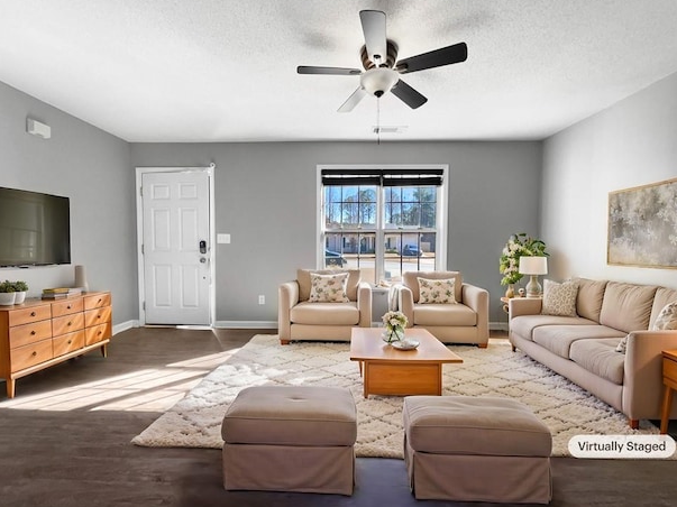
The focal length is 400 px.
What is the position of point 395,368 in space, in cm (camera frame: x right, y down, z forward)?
(44, 88, 306)

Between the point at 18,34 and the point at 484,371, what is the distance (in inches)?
176

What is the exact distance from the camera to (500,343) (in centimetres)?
476

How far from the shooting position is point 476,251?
5616 mm

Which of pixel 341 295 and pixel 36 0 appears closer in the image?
pixel 36 0

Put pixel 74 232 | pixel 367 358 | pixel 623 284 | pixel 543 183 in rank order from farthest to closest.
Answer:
pixel 543 183 → pixel 74 232 → pixel 623 284 → pixel 367 358

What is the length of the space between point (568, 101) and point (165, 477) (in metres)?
4.55

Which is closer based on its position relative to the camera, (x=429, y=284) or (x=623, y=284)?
(x=623, y=284)

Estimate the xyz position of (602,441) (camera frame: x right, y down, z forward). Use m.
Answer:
(1.61, 1.15, 2.46)

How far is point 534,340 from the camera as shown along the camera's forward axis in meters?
3.78

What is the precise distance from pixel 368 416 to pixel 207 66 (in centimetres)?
293

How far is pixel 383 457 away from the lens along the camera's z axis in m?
2.28

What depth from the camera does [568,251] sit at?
4.88 metres

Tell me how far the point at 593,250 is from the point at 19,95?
5939 millimetres

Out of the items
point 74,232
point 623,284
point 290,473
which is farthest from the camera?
point 74,232

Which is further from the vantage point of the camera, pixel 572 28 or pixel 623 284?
pixel 623 284

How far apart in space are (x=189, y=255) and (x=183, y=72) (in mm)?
2947

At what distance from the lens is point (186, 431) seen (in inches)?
100

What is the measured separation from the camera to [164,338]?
5.04 m

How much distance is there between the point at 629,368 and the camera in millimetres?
2562

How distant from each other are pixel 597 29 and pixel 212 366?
4.09 metres

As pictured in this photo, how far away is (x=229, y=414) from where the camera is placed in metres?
1.94

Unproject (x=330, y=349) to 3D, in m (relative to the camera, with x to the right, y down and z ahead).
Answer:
(-0.09, 1.07, 4.48)
